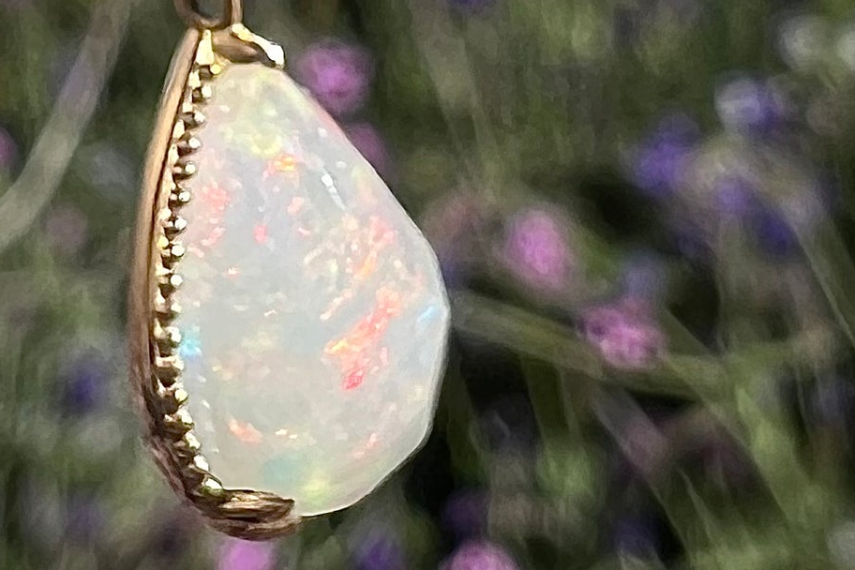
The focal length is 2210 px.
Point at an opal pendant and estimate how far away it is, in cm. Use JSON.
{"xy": [277, 297], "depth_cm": 6.2}
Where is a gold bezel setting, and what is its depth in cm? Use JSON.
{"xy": [167, 283], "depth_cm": 6.2}
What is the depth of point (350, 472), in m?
0.064
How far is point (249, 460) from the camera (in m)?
0.063
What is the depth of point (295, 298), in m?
0.062
